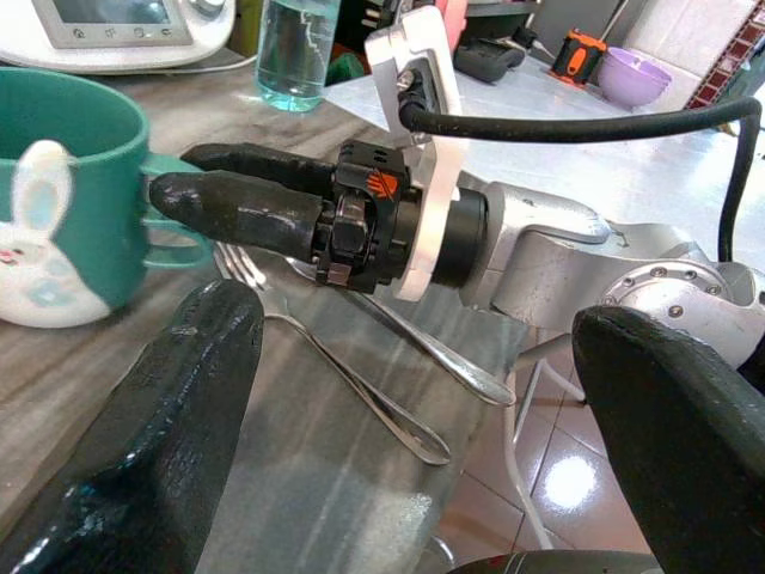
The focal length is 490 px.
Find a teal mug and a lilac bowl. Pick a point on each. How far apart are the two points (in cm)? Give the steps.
Teal mug: at (78, 254), depth ≈ 18.7 cm
Lilac bowl: at (630, 80), depth ≈ 91.4 cm
Difference in the image plane ≈ 69.2 cm
Depth difference = 91.4 - 18.7 = 72.7 cm
Total distance = √(difference in the image plane² + depth difference²) = √(69.2² + 72.7²) = 100.4 cm
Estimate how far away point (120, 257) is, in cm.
20.3
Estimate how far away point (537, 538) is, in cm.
93.8
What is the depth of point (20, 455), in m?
0.177
